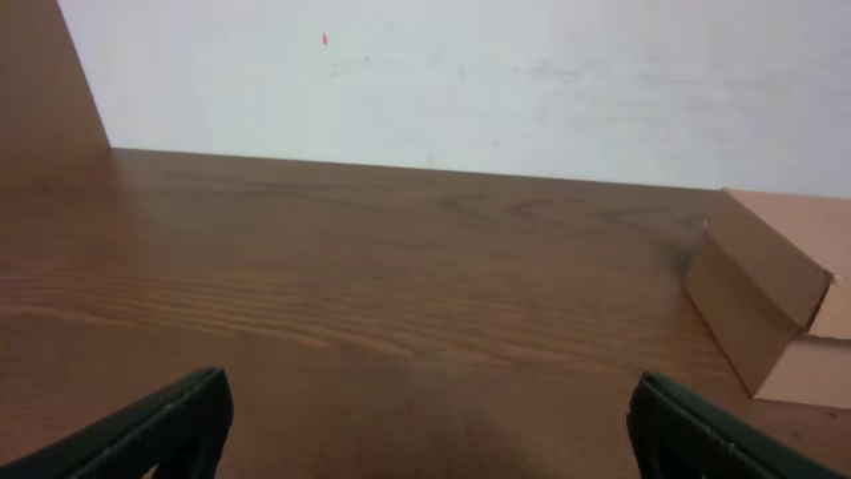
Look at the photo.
TCP to the box at (x=769, y=270) along tool axis (millimetres)	181
the box at (x=769, y=270) left-right relation to gripper	right
